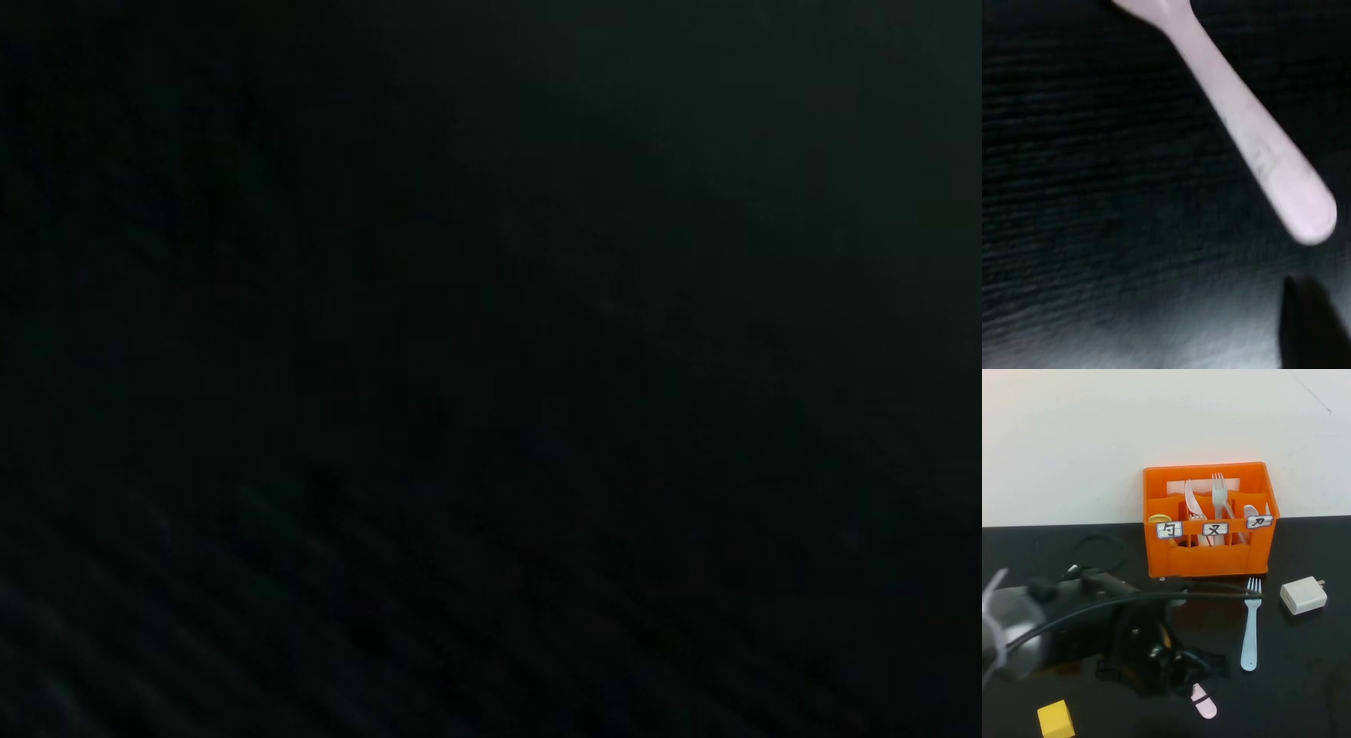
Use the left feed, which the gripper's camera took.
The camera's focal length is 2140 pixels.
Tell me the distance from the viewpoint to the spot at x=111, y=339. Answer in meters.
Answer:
The spot at x=111, y=339 sits about 0.303 meters away.
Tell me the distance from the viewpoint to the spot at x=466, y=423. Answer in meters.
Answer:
The spot at x=466, y=423 sits about 0.292 meters away.
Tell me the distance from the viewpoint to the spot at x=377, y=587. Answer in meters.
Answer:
The spot at x=377, y=587 sits about 0.286 meters away.
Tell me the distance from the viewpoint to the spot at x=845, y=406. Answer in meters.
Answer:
The spot at x=845, y=406 sits about 0.287 meters away.
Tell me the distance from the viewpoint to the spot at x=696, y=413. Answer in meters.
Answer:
The spot at x=696, y=413 sits about 0.289 meters away.
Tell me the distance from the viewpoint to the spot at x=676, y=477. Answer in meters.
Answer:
The spot at x=676, y=477 sits about 0.287 meters away.
